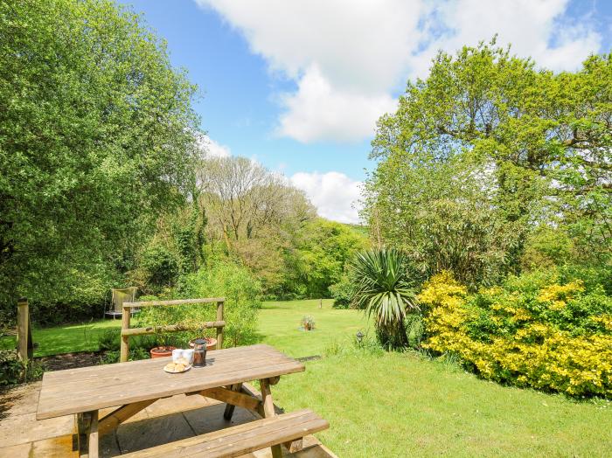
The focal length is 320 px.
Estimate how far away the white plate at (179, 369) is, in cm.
301.5
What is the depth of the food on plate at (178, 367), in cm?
301.8
